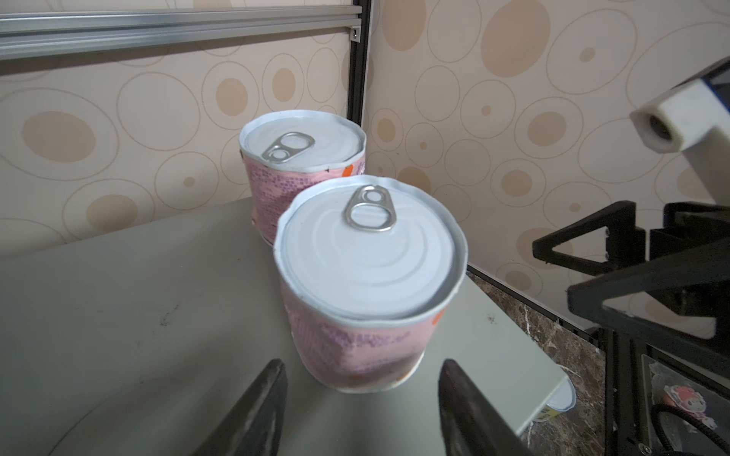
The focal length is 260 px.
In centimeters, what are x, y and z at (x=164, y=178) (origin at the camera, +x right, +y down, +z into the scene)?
(-32.3, -7.5, 41.9)

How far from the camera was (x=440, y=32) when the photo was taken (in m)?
0.502

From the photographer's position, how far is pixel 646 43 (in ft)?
1.168

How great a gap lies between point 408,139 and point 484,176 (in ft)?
0.662

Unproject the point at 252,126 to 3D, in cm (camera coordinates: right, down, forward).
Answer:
(-6.7, -5.8, 15.6)

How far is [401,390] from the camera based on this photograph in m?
0.119

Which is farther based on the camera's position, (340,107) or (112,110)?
(340,107)

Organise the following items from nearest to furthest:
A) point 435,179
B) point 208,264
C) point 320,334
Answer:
point 320,334
point 208,264
point 435,179

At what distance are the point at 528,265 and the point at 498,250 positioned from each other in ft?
0.233

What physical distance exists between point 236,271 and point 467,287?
0.474 ft

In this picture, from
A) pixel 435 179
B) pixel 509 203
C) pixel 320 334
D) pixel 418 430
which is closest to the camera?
pixel 320 334

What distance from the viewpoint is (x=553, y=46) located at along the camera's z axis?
413mm

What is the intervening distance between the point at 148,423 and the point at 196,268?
0.075m

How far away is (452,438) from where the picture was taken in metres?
0.081

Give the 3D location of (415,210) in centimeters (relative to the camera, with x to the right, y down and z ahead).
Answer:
(2.4, -0.7, 11.4)

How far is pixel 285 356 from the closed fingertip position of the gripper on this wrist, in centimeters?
4.9

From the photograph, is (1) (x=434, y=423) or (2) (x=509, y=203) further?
(2) (x=509, y=203)

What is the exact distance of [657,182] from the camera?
1.363 feet

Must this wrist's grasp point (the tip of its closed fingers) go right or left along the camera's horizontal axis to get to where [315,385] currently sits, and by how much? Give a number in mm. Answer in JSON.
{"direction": "left", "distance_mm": 20}

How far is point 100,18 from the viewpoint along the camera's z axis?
10.71 inches

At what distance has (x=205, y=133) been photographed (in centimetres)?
43.7

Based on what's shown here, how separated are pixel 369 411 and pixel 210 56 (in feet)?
1.590

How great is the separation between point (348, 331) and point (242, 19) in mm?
470

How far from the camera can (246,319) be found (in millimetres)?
137

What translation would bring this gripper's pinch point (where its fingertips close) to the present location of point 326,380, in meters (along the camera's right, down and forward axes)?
(-0.015, 0.012, 0.019)

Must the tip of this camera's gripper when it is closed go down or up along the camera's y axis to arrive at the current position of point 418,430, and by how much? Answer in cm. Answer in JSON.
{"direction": "down", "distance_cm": 3.0}

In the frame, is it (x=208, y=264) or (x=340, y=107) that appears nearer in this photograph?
(x=208, y=264)
